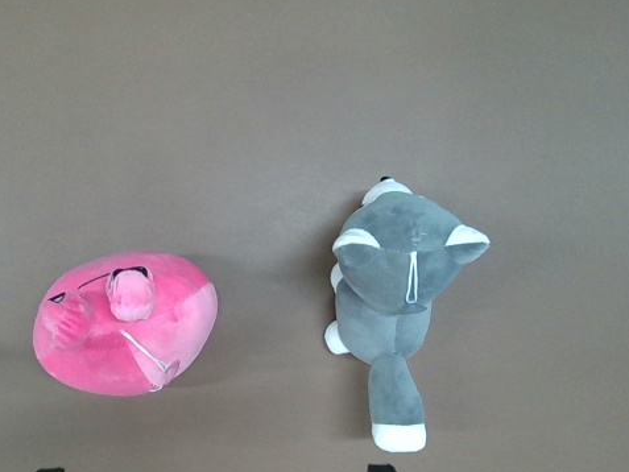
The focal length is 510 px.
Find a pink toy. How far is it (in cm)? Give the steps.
Pixel: (123, 323)
Edge pixels: (125, 253), (125, 394)
Span in pixels = 394 − 253 = 141 px
Physical span ≈ 13.8 cm
Depth = focal length × physical span / span in pixels = 510 × 13.8 / 141 = 49.9 cm
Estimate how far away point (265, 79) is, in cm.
59.0
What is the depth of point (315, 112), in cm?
59.2
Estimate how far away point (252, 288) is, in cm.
60.5
